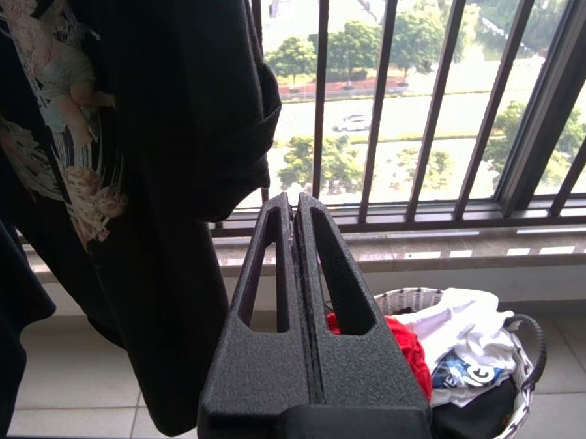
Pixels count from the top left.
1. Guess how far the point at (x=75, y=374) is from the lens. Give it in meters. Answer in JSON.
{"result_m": 1.15}
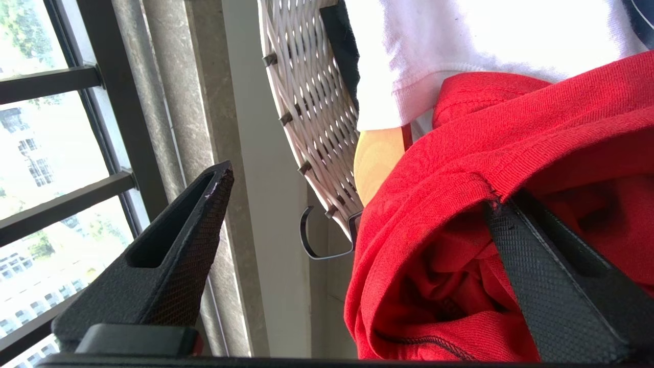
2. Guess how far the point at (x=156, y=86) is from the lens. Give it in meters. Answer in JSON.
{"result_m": 0.39}
